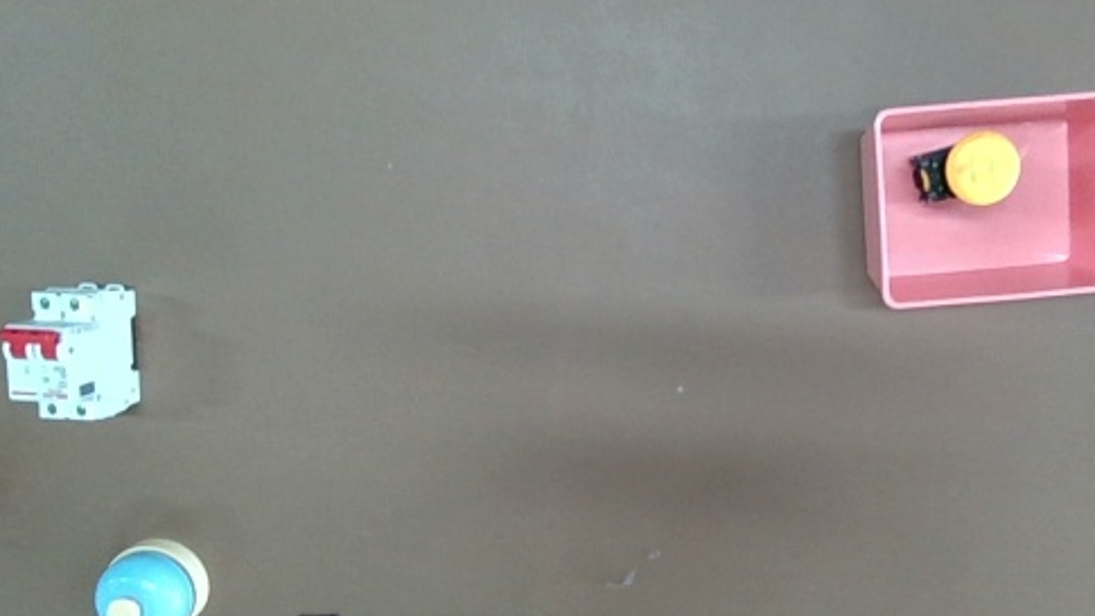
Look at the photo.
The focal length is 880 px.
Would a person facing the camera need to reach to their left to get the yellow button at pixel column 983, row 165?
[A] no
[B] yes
B
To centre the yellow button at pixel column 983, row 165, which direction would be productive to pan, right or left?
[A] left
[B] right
B
